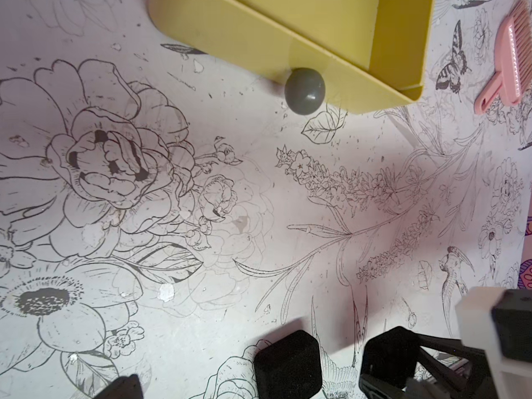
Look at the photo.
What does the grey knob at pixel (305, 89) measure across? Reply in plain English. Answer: A grasp on the grey knob at pixel (305, 89) requires a jaw opening of about 27 millimeters.
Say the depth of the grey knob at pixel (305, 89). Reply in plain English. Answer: Judging by eye, the grey knob at pixel (305, 89) is 186 millimeters from the camera.
